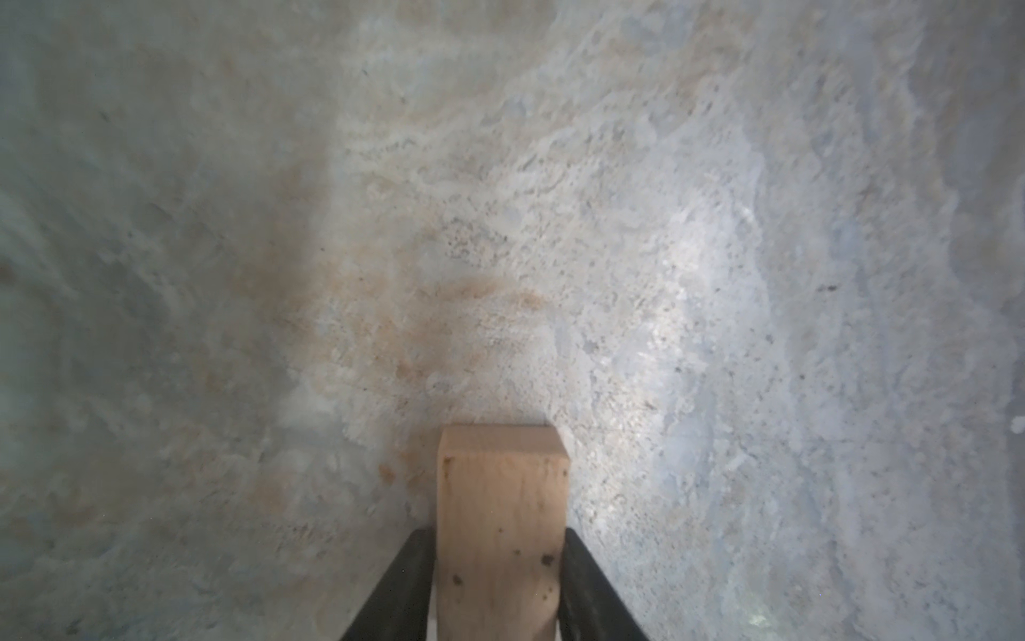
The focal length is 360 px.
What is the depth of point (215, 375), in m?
0.086
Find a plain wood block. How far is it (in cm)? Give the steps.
Pixel: (503, 466)
Endpoints: (437, 532), (564, 534)
Span in the image = √((564 − 437)² + (534 − 532)²) = 127 px
Real span ≈ 2.9 cm
Distance from the camera = focal length × real span ÷ span in the image = 360 × 2.9 ÷ 127 = 8.2 cm
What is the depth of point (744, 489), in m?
0.099
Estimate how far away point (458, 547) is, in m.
0.081
